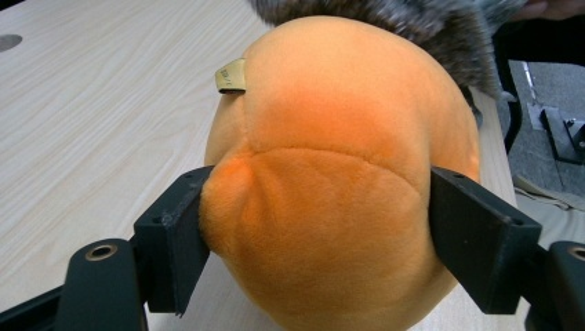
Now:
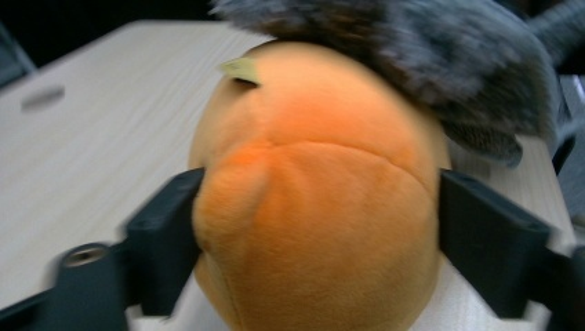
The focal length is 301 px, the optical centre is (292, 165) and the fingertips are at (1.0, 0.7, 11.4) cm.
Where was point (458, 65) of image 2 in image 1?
[426, 12]
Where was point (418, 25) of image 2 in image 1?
out of view
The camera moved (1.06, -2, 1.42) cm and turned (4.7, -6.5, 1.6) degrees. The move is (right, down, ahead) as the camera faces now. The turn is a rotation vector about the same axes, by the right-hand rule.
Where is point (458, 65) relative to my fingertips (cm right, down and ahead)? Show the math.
Same point in image 1: (426, 12)
Lens distortion: small
With the camera's turn undone = (426, 12) rotated by (-4.7, 6.5, -1.6) degrees = (459, 30)
Shift in y = 30 − 65 = -35 px
Pixels from centre = 30 − 165 = -135 px
Depth = (focal length × move down − pixels from centre × move ahead) / shift = (301 × (-2) − (-135) × 1.42) / (-35) = (-602 − (-191.7)) / (-35) = -410.3 / (-35) = 11.7 cm
Right of the camera = (x − centre x) × depth / focal length = (458 − 292) × 11.7 / 301 = 6.5 cm
Down from the camera = (y − centre y) × depth / focal length = (65 − 165) × 11.7 / 301 = -3.9 cm
Offset = (right, down, depth) − fingertips = (6.5, -3.9, 11.7) − (1.0, 0.7, 11.4) = (5.5, -4.6, 0.3) cm
Is that point where the fingertips would close? no
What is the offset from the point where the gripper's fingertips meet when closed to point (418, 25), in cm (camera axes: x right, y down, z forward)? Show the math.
Same point in image 1: out of view, so can't triangulate
Depth by eye ≈ 8.8 cm
Right of the camera = (x − centre x) × depth / focal length = (418 − 292) × 8.8 / 301 = 3.7 cm
Down from the camera = (y − centre y) × depth / focal length = (25 − 165) × 8.8 / 301 = -4.1 cm
Offset = (right, down, depth) − fingertips = (3.7, -4.1, 8.8) − (1.0, 0.7, 11.4) = (2.7, -4.8, -2.6) cm
Is that point where the fingertips would close? no
